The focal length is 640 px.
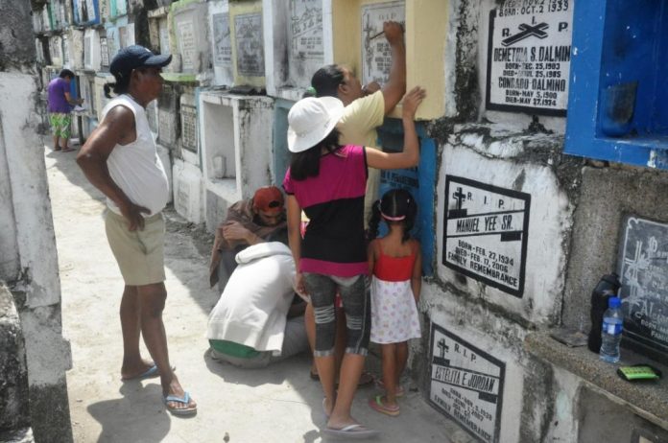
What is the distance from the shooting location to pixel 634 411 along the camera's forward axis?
7.76ft

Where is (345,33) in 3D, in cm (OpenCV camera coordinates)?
(7, -123, 417)

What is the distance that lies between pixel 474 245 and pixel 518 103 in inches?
28.1

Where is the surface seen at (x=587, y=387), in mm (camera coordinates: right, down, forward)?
(1006, 660, 2535)

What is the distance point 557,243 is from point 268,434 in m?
1.78

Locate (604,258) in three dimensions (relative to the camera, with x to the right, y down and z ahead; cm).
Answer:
(103, 14, 244)

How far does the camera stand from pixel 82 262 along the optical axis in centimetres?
618

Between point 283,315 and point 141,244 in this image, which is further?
point 283,315

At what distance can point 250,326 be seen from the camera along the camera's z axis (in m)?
3.86

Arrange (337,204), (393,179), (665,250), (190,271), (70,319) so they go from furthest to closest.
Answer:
(190,271)
(70,319)
(393,179)
(337,204)
(665,250)

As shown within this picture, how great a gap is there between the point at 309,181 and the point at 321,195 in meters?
0.08

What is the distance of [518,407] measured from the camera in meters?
2.92

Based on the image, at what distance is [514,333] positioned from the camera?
2.91m

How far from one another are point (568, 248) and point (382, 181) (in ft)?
5.57

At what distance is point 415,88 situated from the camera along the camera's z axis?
329 centimetres

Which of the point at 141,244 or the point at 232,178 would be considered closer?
the point at 141,244

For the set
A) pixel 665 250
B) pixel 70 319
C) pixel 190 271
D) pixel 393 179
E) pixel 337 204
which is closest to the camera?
pixel 665 250

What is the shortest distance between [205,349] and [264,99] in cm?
227

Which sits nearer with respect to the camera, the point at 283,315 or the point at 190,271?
the point at 283,315

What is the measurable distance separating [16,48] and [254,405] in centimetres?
219

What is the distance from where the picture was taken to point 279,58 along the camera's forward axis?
17.2ft

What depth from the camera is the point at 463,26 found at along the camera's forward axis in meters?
3.22

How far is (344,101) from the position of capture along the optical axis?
3.59 m
